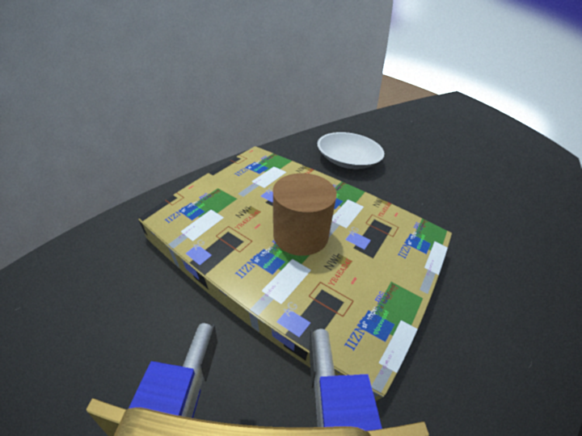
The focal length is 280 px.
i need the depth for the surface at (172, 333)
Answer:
17.9 cm
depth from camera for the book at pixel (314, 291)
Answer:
18.4 cm
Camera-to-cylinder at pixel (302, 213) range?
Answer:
17.8 cm
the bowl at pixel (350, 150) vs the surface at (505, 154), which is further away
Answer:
the surface at (505, 154)
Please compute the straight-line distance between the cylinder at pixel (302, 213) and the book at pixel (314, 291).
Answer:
5.3 cm
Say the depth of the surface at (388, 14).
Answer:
83.3 cm
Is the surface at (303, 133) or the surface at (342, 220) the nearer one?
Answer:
the surface at (342, 220)
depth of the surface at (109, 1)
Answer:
33.3 cm
